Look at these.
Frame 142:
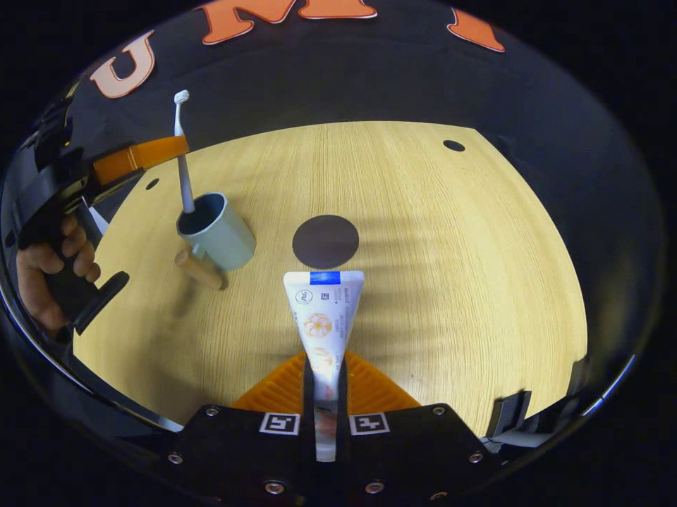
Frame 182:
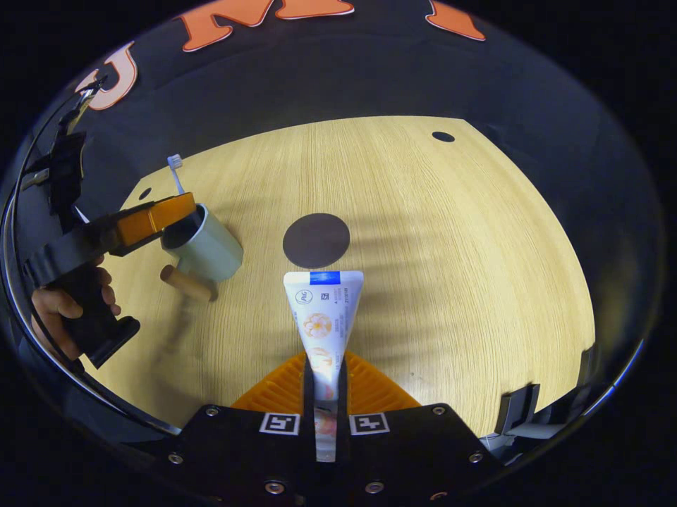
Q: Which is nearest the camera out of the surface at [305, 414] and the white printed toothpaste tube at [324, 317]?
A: the surface at [305, 414]
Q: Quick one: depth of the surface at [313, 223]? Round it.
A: 12 in
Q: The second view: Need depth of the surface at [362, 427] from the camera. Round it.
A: 2 in
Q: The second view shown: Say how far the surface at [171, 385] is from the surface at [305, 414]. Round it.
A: 10 in
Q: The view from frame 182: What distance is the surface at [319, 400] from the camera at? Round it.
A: 4 in
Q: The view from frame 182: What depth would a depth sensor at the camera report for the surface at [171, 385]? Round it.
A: 7 in
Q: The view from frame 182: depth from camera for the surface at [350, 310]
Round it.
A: 5 in
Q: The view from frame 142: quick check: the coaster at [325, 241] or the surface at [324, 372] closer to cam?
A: the surface at [324, 372]
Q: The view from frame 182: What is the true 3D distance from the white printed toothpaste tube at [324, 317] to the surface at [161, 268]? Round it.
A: 13 in
